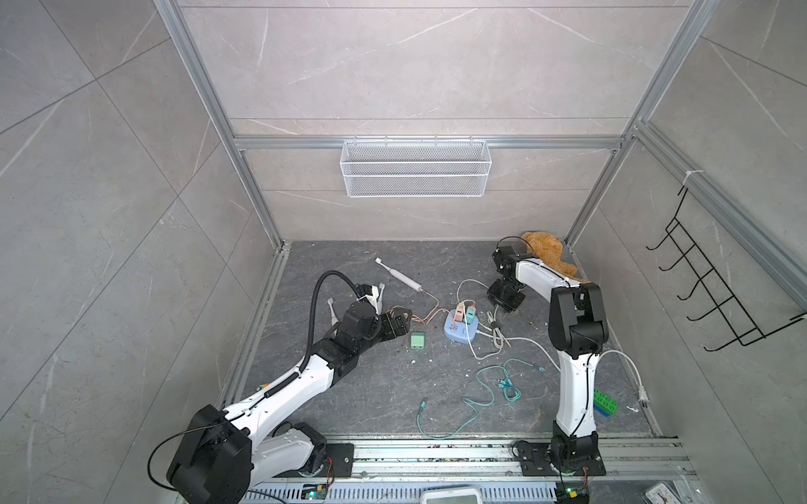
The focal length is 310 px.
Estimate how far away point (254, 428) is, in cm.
43.1
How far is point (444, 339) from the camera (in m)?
0.959
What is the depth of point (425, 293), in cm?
106.5
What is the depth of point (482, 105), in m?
0.865
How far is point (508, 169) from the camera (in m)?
1.028
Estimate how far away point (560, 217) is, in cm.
119.2
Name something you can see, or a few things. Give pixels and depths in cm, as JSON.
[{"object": "teal charger plug", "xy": [471, 311], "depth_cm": 93.6}, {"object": "pink charger plug", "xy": [459, 312], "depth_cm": 93.6}, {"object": "white wire mesh basket", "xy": [434, 173], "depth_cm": 90.0}, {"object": "green charging cable", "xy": [528, 363], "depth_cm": 91.3}]
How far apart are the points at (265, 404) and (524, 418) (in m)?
0.663
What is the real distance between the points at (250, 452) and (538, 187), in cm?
108.3
